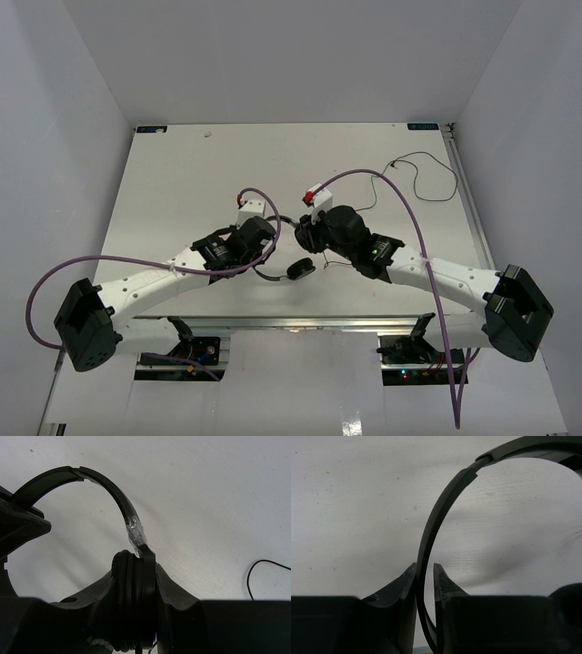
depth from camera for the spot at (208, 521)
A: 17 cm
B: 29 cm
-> B
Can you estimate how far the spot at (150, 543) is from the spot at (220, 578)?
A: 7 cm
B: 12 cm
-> B
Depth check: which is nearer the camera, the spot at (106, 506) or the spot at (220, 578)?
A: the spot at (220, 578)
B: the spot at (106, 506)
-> A
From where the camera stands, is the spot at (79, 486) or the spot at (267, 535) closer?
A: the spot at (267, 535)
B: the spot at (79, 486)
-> A
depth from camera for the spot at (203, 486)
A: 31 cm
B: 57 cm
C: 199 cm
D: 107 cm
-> A
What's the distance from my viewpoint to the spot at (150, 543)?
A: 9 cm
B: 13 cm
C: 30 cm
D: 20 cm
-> C
